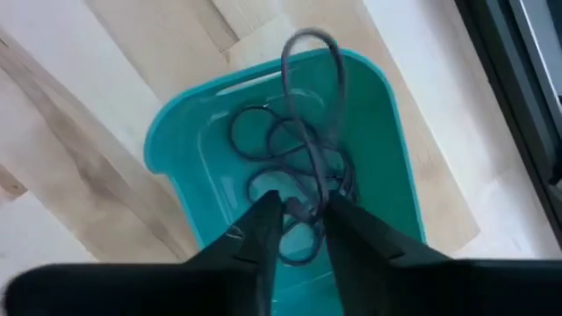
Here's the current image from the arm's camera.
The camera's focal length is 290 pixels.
### Please say if the teal basket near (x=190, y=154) is on the left or right of the tool.
left

### Quick check: fingertips to the teal basket, along the approach axis, how far, in centimeters? No need to be exact.
5

